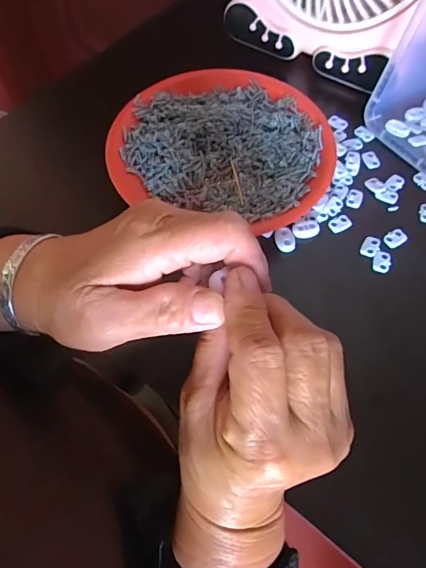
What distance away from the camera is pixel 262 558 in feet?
0.731

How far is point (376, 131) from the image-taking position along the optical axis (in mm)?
411

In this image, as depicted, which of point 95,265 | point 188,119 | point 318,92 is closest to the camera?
point 95,265

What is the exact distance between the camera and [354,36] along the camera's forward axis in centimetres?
41.3

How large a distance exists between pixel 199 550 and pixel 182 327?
0.121 metres

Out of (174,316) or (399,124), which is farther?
(399,124)

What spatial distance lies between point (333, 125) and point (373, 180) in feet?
0.248

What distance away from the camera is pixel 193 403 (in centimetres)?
19.6

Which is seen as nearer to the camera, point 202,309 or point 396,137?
point 202,309

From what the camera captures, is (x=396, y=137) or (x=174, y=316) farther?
(x=396, y=137)

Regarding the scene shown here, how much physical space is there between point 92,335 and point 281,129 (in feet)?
0.952

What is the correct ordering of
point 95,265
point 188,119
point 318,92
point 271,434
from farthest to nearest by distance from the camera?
point 318,92
point 188,119
point 95,265
point 271,434

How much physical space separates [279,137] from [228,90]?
0.074 metres

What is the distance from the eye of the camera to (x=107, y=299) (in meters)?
0.182

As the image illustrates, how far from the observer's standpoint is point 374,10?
0.390 meters

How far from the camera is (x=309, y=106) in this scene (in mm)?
400

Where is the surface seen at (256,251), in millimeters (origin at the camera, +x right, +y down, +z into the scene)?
(20, -15, 197)

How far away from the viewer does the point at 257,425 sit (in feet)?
0.545

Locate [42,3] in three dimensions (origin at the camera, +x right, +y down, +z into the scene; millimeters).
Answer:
(-570, -937, 1417)

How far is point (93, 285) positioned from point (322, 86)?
384mm

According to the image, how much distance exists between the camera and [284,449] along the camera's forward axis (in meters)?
0.165

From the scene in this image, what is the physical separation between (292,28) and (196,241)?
370 millimetres

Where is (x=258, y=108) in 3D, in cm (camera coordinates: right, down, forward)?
(4.3, -16.6, 40.4)
